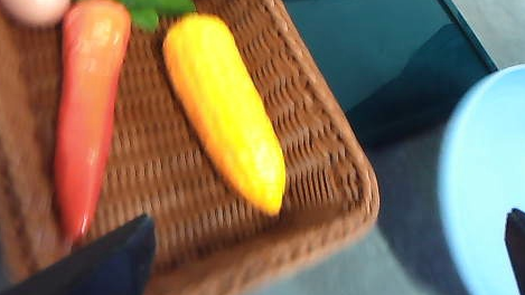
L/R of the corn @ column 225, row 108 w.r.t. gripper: left
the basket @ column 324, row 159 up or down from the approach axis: down
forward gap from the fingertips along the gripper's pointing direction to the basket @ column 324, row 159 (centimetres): 20
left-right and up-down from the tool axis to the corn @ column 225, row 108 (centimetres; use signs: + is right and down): -7, 4
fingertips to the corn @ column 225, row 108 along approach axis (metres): 0.19
